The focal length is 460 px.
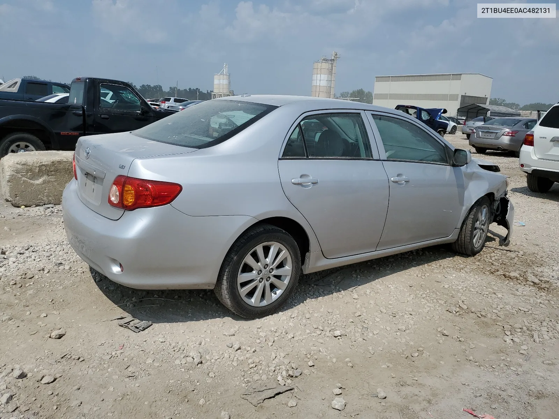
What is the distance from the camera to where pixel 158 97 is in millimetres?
43062

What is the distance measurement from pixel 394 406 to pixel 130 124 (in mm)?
7487

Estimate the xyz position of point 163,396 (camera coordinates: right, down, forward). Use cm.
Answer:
(-67, 107, 264)

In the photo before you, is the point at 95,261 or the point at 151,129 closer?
the point at 95,261

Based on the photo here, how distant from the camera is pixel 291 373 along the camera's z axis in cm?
296

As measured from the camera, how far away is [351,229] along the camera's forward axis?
12.6 ft

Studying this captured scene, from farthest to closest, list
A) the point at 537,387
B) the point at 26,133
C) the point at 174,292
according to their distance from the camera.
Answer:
the point at 26,133 > the point at 174,292 > the point at 537,387

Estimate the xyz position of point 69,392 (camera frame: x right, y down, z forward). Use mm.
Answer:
(-1189, 1037, 2596)

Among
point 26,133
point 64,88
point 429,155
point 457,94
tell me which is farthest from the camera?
point 457,94

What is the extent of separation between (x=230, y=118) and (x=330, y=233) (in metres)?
1.21

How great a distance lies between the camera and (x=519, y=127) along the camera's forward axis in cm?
1633

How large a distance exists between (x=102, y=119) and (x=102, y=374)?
654cm

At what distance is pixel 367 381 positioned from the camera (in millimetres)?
2945

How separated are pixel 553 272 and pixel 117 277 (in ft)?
15.0

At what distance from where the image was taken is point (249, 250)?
3258 millimetres

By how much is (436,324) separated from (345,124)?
6.03 feet

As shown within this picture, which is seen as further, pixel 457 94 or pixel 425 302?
pixel 457 94

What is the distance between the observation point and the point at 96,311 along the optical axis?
3484 millimetres

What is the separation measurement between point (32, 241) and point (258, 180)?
290 cm

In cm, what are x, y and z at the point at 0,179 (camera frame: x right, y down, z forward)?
(-386, -42, 635)

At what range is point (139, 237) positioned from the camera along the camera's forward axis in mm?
2893

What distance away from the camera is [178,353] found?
3055 mm

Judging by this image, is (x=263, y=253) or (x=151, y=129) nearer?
(x=263, y=253)
